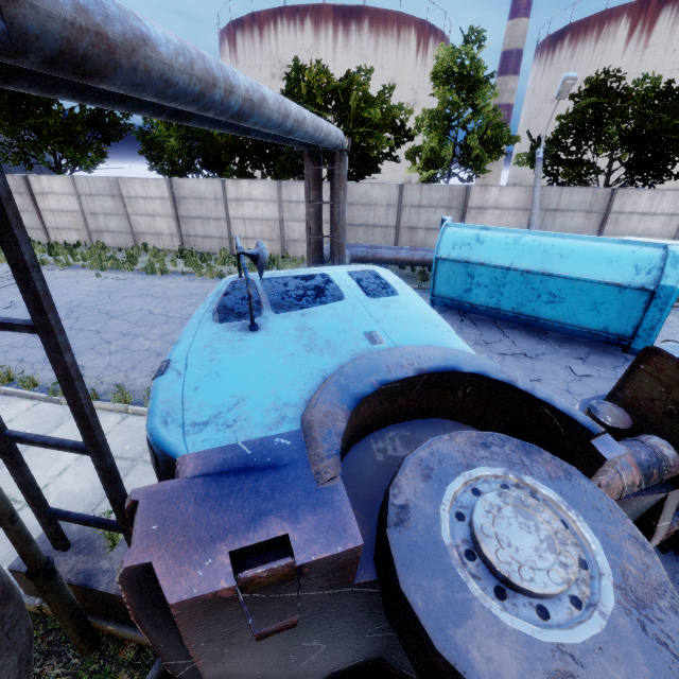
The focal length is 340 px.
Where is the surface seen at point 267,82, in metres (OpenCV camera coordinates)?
(-14.53, -52.19, 68.88)

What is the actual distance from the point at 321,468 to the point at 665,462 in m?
2.55

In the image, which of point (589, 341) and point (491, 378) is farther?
point (589, 341)

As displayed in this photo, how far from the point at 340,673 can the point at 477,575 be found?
9.31ft

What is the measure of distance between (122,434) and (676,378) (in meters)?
7.41

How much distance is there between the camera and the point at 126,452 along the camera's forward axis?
5.66 metres

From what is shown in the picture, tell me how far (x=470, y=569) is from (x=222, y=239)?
19078mm

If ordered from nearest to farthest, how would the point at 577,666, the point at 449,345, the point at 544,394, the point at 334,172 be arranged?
the point at 577,666
the point at 544,394
the point at 449,345
the point at 334,172

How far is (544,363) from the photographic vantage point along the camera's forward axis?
335 inches

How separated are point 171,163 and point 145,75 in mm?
24294

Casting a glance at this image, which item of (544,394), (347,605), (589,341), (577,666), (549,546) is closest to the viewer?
(577,666)

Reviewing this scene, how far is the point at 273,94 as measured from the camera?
16.6 ft

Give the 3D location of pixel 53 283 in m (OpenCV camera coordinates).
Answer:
(-11.44, -2.23, 13.58)

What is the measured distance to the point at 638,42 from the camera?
5922 cm

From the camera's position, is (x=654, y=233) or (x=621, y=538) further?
(x=654, y=233)

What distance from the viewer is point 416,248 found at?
14.6 metres

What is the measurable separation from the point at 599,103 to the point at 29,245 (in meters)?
24.3

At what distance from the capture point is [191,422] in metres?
1.87

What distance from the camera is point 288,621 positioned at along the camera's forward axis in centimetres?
123

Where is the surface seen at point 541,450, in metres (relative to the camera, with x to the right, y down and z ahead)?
(1.19, 0.65, 1.99)

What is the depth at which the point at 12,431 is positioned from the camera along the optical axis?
9.57 ft

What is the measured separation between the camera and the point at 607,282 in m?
7.99

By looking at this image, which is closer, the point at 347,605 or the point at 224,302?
the point at 347,605
